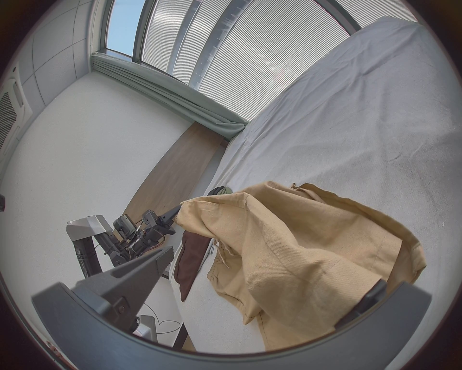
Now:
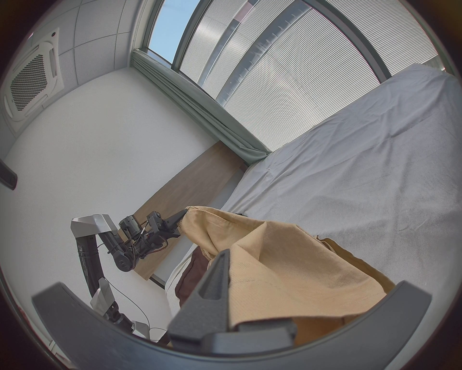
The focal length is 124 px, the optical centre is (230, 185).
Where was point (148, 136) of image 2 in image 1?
[121, 133]
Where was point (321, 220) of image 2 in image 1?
[297, 170]
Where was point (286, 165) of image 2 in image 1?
[262, 129]
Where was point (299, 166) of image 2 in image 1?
[273, 126]
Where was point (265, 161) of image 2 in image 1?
[243, 132]
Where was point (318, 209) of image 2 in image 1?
[293, 160]
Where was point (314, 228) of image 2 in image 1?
[290, 179]
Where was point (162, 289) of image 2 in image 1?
[166, 279]
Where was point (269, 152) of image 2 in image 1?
[247, 123]
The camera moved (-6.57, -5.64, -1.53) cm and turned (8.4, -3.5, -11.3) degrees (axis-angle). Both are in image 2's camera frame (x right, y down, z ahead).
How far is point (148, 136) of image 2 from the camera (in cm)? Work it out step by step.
Same point in image 1: (121, 133)
Lens distortion: too large to triangulate
Depth ≈ 105.6 cm
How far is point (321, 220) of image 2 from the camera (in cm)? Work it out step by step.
Same point in image 1: (297, 170)
Lens distortion: too large to triangulate
Depth ≈ 27.6 cm
